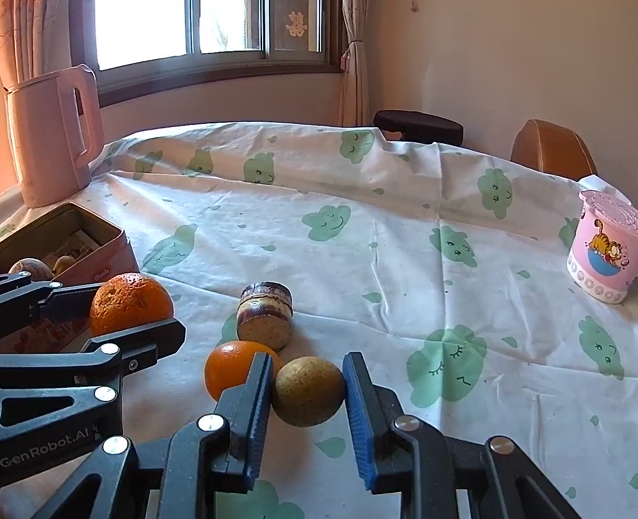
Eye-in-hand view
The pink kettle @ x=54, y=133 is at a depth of 33.6 cm.
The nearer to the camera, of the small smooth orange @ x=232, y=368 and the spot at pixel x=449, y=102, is the small smooth orange @ x=232, y=368.
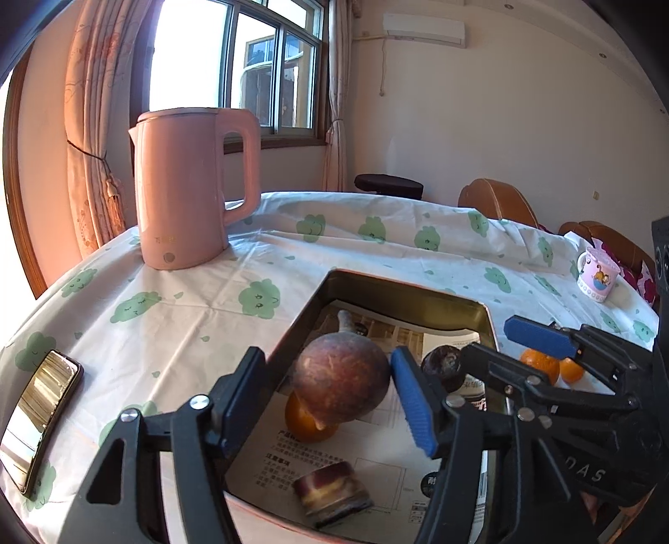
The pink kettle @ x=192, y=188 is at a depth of 27.4 cm.
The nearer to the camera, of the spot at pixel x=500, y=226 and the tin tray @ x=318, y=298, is the tin tray @ x=318, y=298.
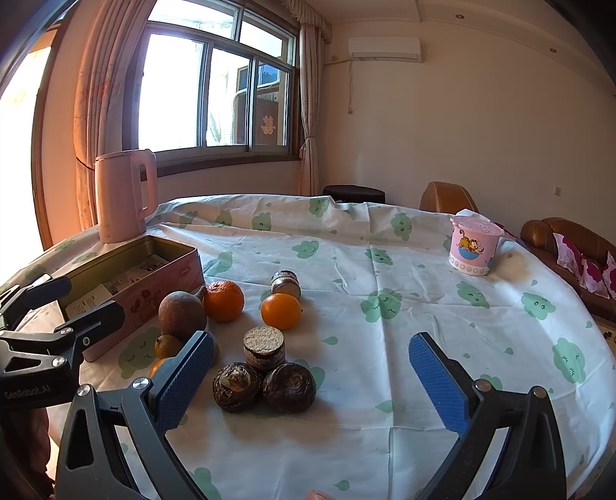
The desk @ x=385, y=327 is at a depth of 22.6 cm.
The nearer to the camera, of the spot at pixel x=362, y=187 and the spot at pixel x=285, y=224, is the spot at pixel x=285, y=224.
